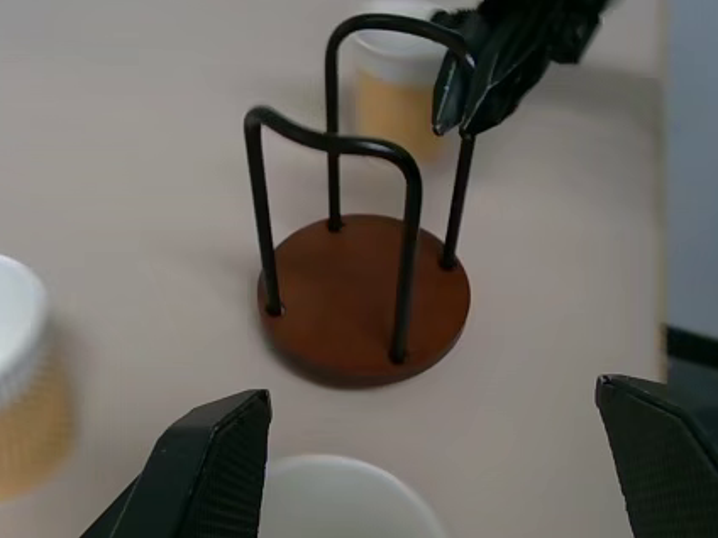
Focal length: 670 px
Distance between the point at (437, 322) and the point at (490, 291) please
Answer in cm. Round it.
4 cm.
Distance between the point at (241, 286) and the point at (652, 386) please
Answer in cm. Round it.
27 cm.
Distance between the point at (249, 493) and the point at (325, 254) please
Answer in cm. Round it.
26 cm.
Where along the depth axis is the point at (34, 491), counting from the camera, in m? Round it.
0.26 m.
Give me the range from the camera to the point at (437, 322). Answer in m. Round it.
0.32 m.
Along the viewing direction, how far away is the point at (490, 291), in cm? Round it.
35 cm.
